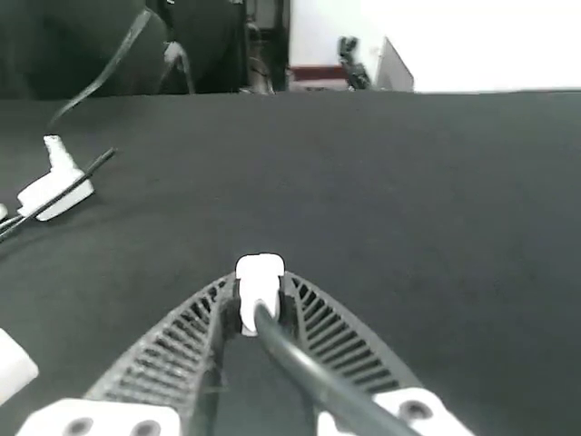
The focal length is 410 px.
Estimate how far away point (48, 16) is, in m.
0.42
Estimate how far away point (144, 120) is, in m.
0.41
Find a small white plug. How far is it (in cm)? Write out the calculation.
Position in the image: (260, 277)
Edge pixels: (239, 296), (279, 292)
Size in the image = sqrt((279 - 239)^2 + (296 - 292)^2) = 40 px
Physical size: about 1.2 cm
Distance = focal length * physical size / size in the image = 410 * 1.2 / 40 = 12.3 cm
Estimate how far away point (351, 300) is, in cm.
28.5
